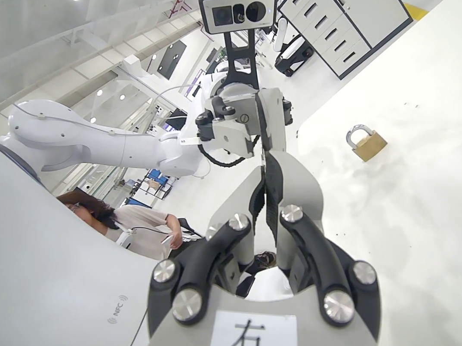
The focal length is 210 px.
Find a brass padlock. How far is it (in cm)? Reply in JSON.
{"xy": [372, 143], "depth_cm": 31.4}
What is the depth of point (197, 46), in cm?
520.8
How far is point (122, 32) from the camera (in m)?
4.37
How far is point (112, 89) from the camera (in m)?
4.46
